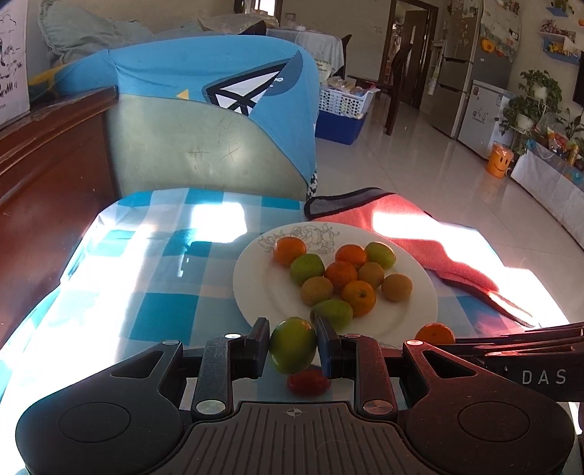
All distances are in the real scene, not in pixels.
The straight-line distance between point (408,134) and point (328,297) is 256.0 centimeters.
The depth at point (408,134) is 236.0 centimeters.
From where the picture was taken, point (328,297) is about 24.7 centimeters away.
Point (431,244) lies at roughly 32.6 centimeters from the camera.
The direct distance between point (316,305) and point (374,24) works out to 497.8 centimeters.
Measured from the camera, point (374,24) sits behind point (266,88) by 318.7 centimeters.
Of point (443,78) and point (316,305), the shallower in depth is point (316,305).
In the real scene, point (431,244) and point (266,88) are separated by 29.0 centimeters, point to point.
